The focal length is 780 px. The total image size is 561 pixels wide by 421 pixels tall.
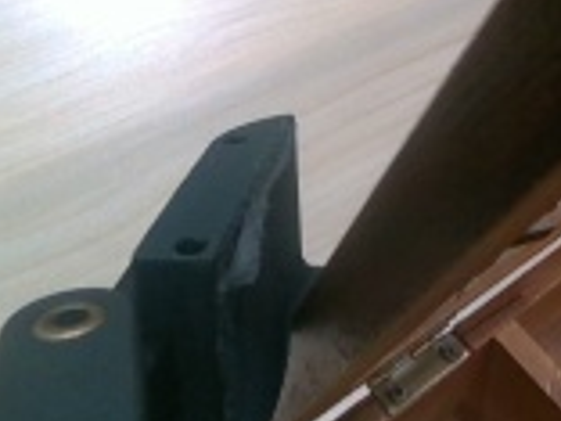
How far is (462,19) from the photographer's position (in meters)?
0.323

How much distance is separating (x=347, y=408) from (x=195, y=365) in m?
0.102

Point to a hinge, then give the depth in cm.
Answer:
(422,365), 17.6 cm

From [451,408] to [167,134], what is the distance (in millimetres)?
135

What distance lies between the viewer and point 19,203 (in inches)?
10.26

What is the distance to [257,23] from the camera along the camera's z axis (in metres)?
0.314

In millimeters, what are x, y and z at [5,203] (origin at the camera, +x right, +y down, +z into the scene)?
(-84, -3, 261)

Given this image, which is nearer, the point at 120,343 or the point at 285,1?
the point at 120,343

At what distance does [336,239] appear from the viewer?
256 mm

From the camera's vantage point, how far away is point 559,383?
17.7 centimetres

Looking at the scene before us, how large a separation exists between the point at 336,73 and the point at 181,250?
0.771 ft

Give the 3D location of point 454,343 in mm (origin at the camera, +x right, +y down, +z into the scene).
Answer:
(40, 30, 179)

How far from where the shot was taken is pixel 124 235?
25.6 cm

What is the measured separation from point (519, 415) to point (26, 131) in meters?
0.184

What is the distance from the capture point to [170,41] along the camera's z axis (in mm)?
307

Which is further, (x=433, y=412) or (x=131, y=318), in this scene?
(x=433, y=412)

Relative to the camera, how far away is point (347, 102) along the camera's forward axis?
292 mm

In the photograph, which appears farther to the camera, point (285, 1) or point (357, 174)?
point (285, 1)
